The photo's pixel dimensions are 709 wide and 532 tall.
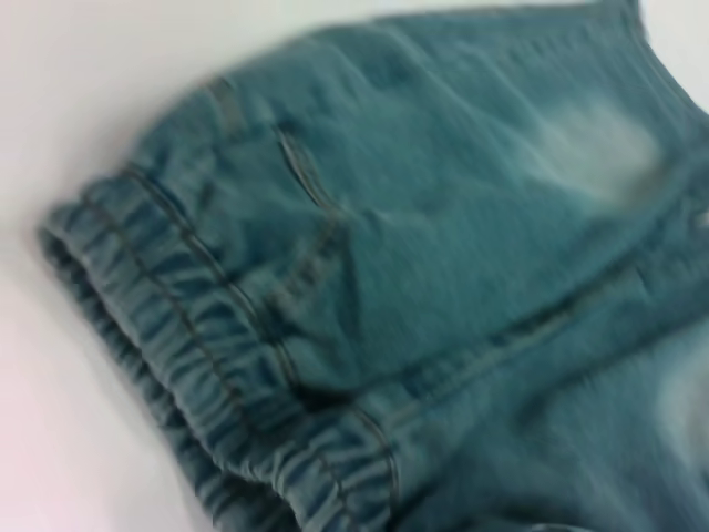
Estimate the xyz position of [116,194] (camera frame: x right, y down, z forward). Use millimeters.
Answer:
(-82, -27, 241)

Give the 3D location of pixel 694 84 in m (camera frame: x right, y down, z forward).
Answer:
(0.287, -0.154, 0.565)

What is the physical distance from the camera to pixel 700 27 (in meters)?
0.627

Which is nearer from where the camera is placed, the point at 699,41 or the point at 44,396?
the point at 44,396

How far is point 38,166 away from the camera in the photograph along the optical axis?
0.837ft

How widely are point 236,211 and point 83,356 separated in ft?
0.252

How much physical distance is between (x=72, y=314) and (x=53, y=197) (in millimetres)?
47

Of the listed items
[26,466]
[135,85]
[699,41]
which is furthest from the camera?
[699,41]

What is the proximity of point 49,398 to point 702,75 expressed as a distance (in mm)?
578

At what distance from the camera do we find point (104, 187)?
241mm

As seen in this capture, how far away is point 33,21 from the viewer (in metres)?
0.286

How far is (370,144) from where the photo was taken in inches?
12.58

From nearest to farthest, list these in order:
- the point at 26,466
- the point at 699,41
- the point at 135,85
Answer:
the point at 26,466 → the point at 135,85 → the point at 699,41

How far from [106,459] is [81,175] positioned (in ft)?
0.356

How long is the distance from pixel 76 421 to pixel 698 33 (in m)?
0.626

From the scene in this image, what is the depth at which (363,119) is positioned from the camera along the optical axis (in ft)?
1.066

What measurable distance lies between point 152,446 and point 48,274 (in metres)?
0.070

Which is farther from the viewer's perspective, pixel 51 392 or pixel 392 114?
pixel 392 114

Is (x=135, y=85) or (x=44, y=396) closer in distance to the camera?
(x=44, y=396)

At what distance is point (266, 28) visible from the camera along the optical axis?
0.352 meters

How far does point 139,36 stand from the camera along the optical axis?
0.309 meters

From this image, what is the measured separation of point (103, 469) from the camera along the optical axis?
0.220 m

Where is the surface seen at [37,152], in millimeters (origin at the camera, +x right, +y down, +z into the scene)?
(-117, -44, 258)
